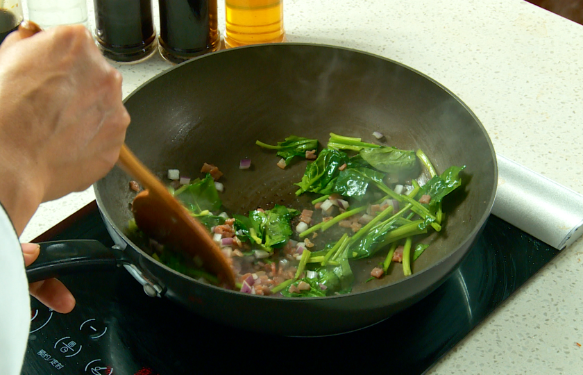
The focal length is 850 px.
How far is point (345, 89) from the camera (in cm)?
72.1
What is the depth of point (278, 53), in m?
0.70
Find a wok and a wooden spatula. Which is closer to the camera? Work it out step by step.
Wok: at (275, 112), depth ≈ 72.8 cm
Wooden spatula: at (164, 210), depth ≈ 57.4 cm
Depths: 57.4 < 72.8
Closer: wooden spatula
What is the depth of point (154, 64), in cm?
79.5
